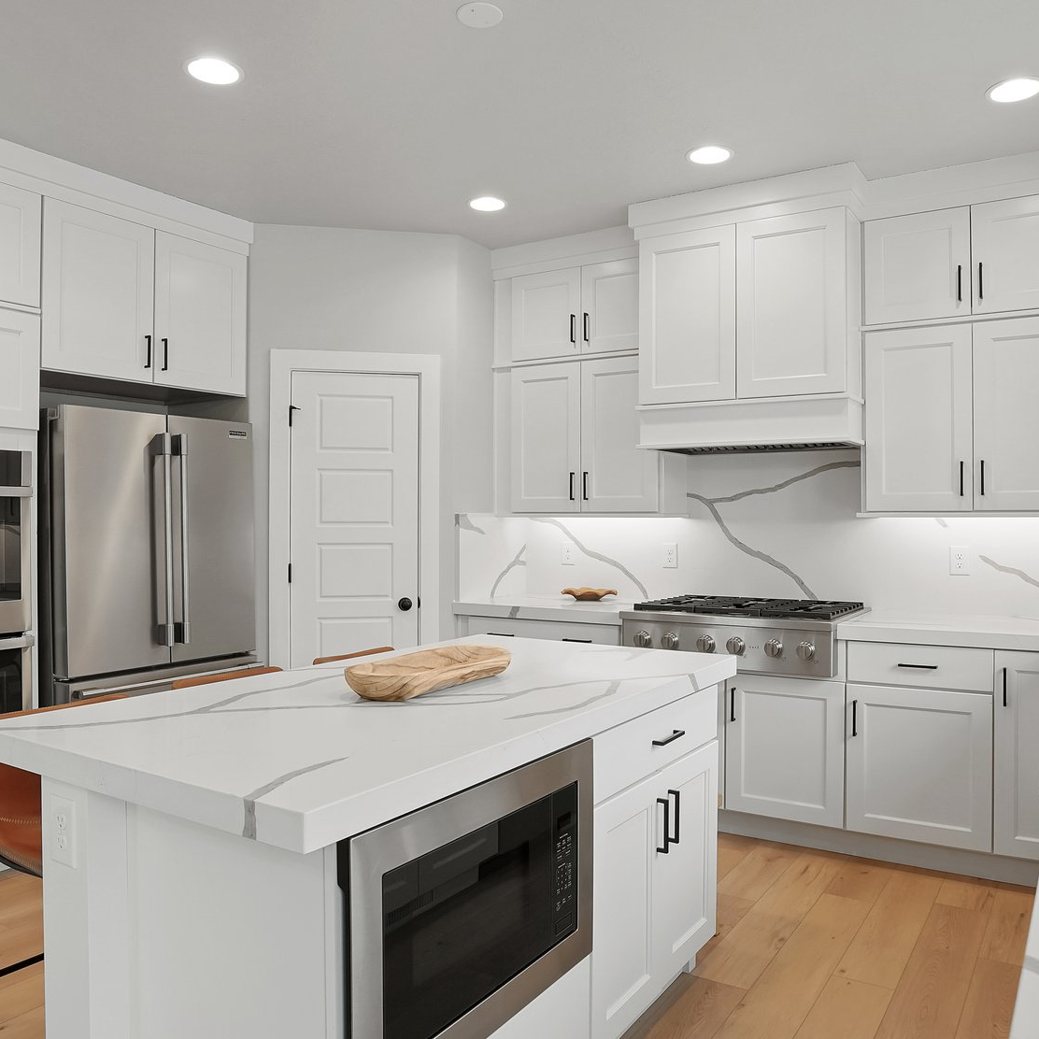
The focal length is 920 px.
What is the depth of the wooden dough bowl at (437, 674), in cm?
204.1
